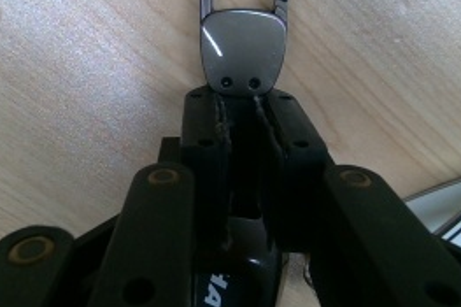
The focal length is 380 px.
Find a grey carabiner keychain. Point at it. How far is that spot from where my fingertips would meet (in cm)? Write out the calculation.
Where the fingertips would meet: pixel (236, 127), depth ≈ 11.2 cm
Grey carabiner keychain: pixel (244, 32), depth ≈ 8.2 cm
Forward = object depth − fingertip depth = 8.2 − 11.2 = -3.0 cm
Right of the fingertips ≈ -0.1 cm
Down from the fingertips ≈ -2.2 cm
Total distance = √(forward² + right² + down²) = √((-3.0)² + (-0.1)² + (-2.2)²) = 3.7 cm
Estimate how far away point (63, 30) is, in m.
0.099
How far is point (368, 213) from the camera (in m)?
0.062
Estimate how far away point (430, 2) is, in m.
0.099
